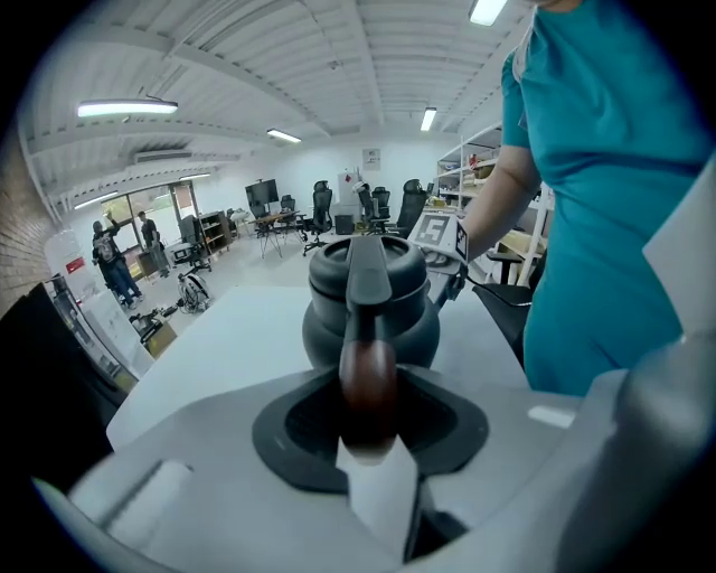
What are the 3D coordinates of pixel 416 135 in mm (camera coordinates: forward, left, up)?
(3305, -1416, 3695)

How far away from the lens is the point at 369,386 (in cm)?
7.3

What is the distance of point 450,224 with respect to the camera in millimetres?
230

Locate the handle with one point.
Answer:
(366,376)

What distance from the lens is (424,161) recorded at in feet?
11.762

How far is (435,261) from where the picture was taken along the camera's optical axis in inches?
10.06

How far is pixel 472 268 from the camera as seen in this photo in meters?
2.214

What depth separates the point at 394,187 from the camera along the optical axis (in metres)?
3.960

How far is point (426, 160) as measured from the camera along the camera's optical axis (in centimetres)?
356.0

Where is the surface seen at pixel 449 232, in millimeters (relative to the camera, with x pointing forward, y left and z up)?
(228, -132, 77)

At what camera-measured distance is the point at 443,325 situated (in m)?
0.345

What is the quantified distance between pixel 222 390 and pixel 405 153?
16.404ft
